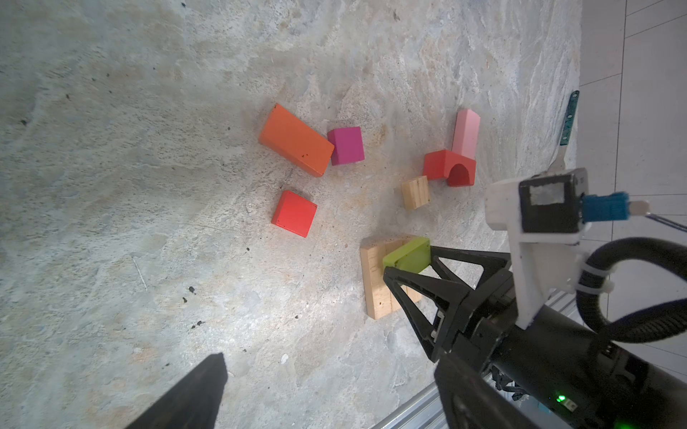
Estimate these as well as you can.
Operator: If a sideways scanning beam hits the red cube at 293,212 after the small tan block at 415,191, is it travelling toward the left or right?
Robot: left
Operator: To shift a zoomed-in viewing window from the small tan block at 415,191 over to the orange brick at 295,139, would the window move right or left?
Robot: left
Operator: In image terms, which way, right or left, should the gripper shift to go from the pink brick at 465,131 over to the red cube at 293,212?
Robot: left
